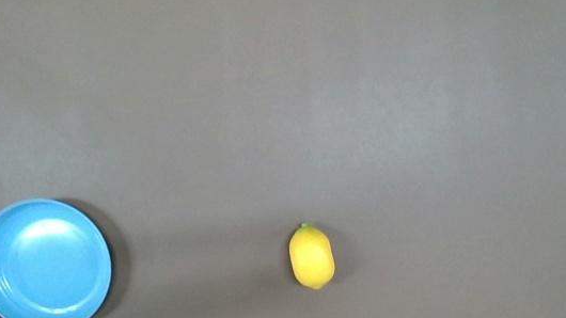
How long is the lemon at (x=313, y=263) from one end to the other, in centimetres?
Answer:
9.2 centimetres.
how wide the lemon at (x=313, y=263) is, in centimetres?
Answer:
5.6 centimetres.
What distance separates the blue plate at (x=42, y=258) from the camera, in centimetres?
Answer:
60.7 centimetres.
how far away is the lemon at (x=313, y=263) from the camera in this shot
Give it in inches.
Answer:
21.6 inches.
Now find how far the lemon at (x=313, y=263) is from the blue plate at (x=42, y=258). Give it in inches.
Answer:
16.0 inches.
